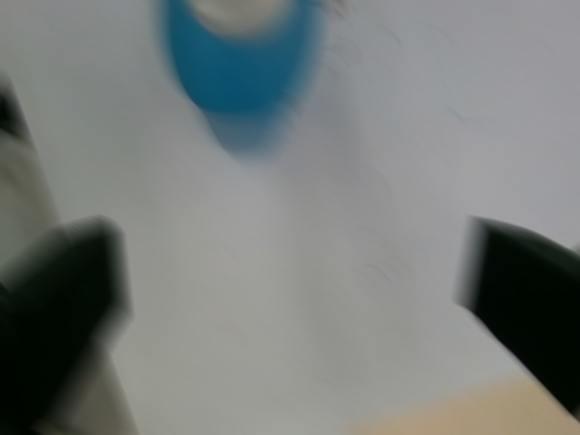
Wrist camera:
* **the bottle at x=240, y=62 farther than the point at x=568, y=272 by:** 4.2 cm
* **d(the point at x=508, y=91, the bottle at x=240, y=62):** 25.8 cm
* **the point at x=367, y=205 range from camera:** 29.8 cm
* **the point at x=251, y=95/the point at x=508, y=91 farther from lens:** the point at x=508, y=91
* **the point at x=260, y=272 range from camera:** 29.3 cm
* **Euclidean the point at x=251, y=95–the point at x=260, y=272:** 18.5 cm
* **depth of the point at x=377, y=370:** 30.7 cm
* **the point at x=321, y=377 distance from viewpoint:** 30.3 cm
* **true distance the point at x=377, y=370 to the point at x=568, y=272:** 25.5 cm
